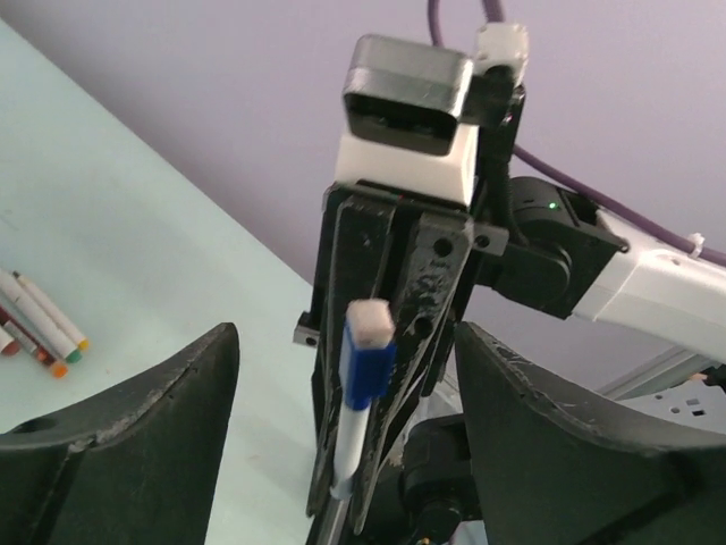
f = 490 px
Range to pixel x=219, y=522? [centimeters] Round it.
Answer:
39 centimeters
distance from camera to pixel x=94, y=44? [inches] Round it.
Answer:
25 inches
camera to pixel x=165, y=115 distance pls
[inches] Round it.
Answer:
26 inches
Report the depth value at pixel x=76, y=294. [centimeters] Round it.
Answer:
43 centimeters
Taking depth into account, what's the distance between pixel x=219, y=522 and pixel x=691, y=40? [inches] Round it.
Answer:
26 inches
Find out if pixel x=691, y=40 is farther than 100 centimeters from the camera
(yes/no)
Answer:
no
